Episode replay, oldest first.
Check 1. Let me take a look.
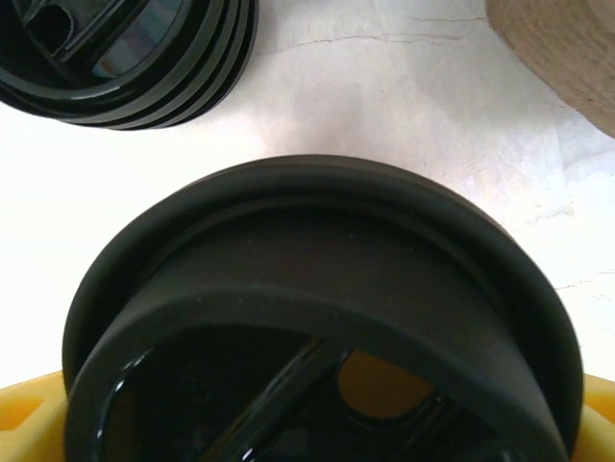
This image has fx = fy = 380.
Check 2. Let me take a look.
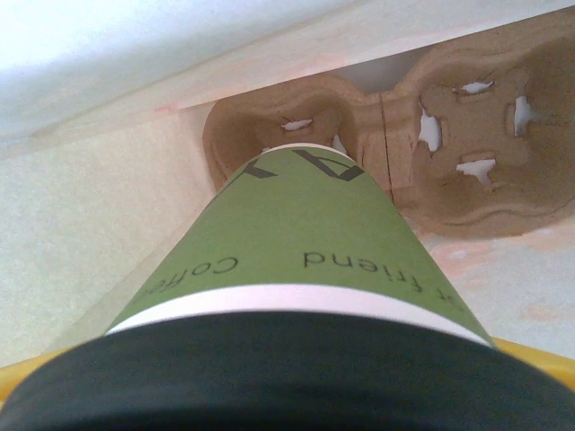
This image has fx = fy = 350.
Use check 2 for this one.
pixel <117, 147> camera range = 271 mm.
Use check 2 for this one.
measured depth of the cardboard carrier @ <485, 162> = 232 mm.
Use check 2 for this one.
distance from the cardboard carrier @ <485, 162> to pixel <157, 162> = 233 mm.
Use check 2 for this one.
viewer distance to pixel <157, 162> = 270 mm.
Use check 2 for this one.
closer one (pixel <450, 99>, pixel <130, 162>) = Pixel <450, 99>.
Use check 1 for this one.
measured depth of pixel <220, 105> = 166 mm.
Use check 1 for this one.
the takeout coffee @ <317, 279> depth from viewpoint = 46 mm.
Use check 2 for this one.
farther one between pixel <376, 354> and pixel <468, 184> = Pixel <468, 184>.
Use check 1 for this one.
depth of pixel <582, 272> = 181 mm.
